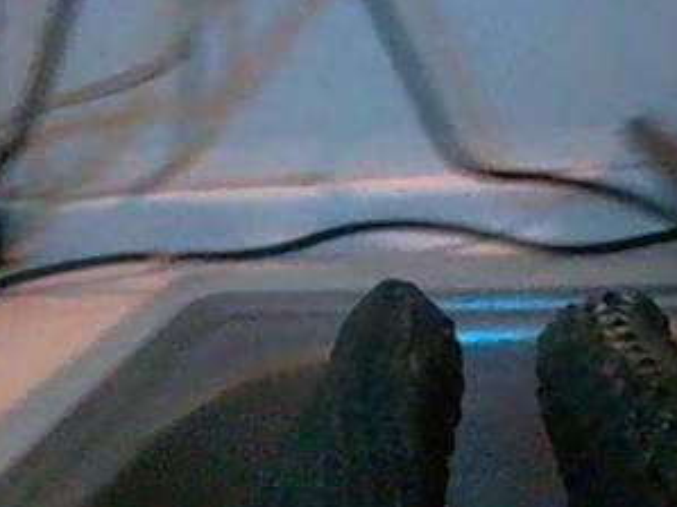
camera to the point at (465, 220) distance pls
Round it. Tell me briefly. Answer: Estimated at 18 in.
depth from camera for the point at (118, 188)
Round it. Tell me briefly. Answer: About 21 in from the camera.
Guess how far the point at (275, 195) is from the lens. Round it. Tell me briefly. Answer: Close to 19 in.
